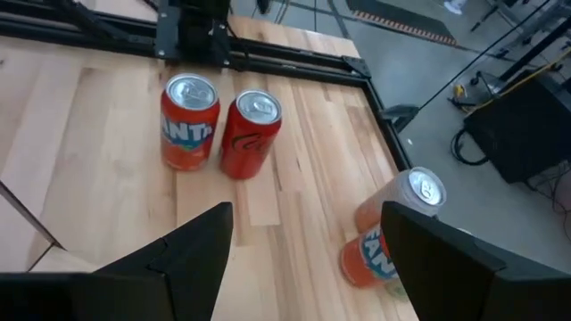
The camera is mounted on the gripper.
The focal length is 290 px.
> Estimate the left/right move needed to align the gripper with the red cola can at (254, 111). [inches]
Left: 1.7 in
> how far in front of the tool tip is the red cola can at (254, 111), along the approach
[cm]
23.3 cm
